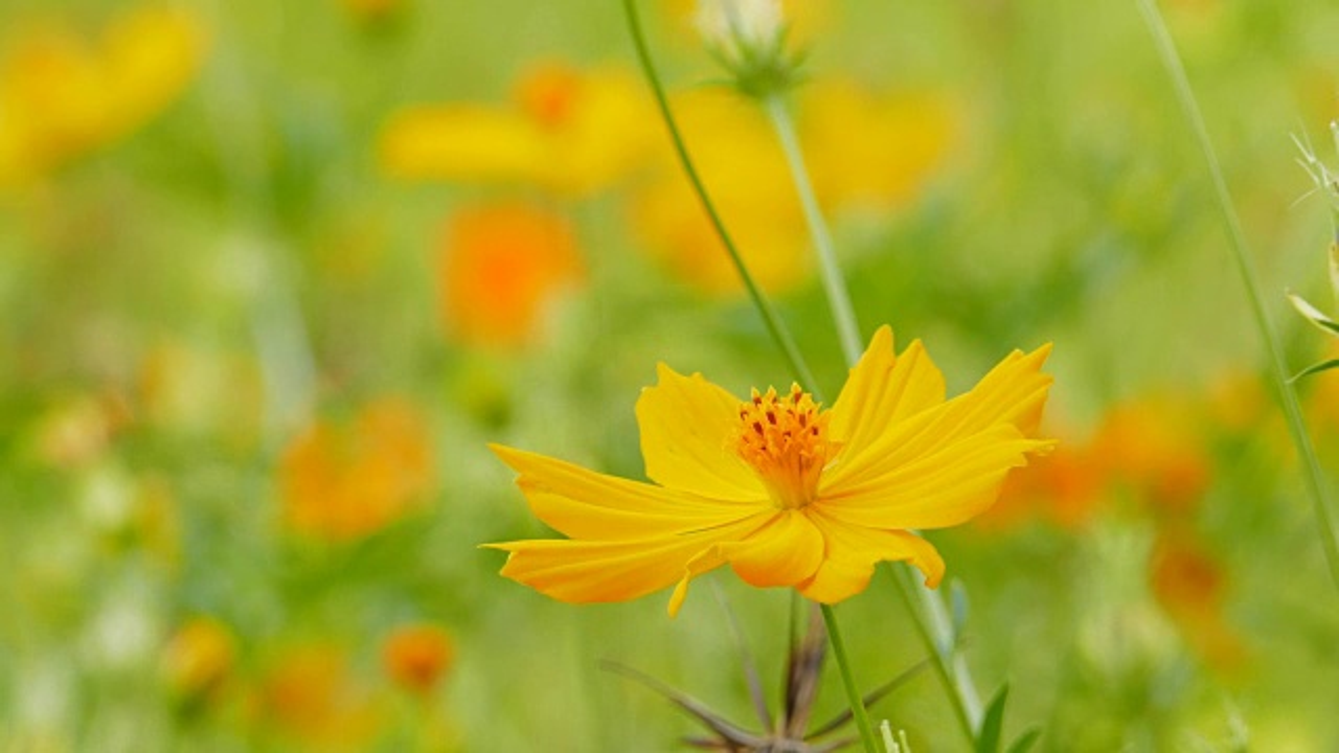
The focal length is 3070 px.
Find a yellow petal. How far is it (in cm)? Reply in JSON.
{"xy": [616, 563], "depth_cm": 28.7}
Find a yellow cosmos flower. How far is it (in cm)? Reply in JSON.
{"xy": [783, 482], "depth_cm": 30.8}
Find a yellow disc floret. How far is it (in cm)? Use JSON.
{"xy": [785, 444], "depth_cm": 30.9}
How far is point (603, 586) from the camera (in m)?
0.285
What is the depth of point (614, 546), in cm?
28.9
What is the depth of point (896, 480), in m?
0.296
